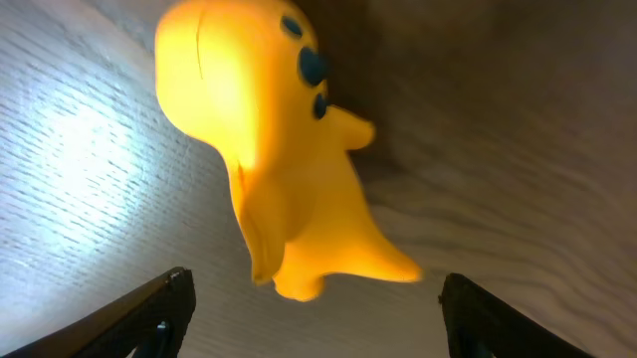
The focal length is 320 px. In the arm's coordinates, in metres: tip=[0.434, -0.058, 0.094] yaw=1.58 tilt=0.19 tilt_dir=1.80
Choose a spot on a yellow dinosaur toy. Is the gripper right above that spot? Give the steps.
Yellow dinosaur toy: at (268, 149)
Spot straight below the gripper: (282, 167)
Offset right in the image ≈ -0.010 m
Offset up in the image ≈ 0.032 m
Image right, in the arm's axes = (cos(yaw), sin(yaw)) = (cos(1.58), sin(1.58)) = (-0.009, 1.000)
Image up, in the arm's axes = (-sin(yaw), cos(yaw)) = (-1.000, -0.009)
Move = offset right · image right + offset up · image up = -0.010 · (-0.009, 1.000) + 0.032 · (-1.000, -0.009) = (-0.032, -0.010) m
Goal = tip + move = (0.434, -0.058) + (-0.032, -0.010) = (0.402, -0.068) m
Distance to move = √((-0.032)² + (-0.010)²) = 0.034 m
Lined up (within 0.02 m)? 0.034 ≥ 0.02, so no
